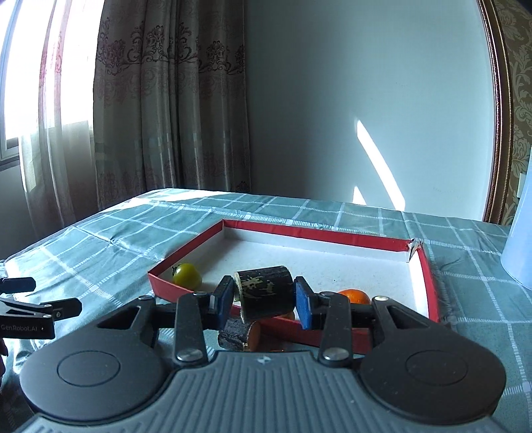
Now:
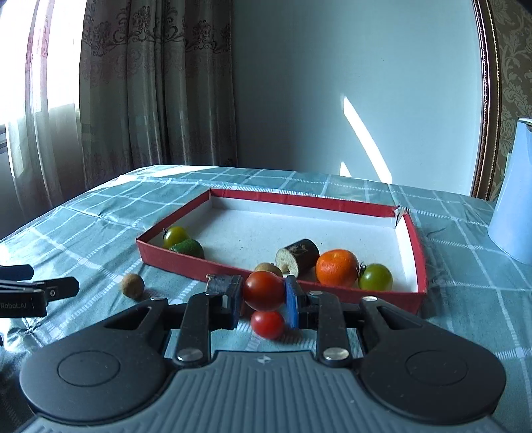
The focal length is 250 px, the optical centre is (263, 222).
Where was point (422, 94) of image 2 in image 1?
[435, 116]
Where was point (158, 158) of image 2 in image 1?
[171, 180]
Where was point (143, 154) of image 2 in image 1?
[156, 175]
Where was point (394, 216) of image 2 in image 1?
[408, 250]
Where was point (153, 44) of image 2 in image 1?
[167, 64]
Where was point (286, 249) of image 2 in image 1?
hidden
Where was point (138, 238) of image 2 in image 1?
[149, 271]
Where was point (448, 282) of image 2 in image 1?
[460, 318]
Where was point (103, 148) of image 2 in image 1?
[117, 168]
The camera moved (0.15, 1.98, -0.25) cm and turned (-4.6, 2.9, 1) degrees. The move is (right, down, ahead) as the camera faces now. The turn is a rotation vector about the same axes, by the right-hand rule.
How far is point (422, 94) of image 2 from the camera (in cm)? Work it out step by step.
Match in image 1: (435, 116)
Lens distortion: too large to triangulate
Estimated depth ≈ 73.2 cm
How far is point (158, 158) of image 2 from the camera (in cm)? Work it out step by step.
Match in image 1: (171, 180)
Lens distortion: too large to triangulate
Estimated depth ≈ 97.6 cm
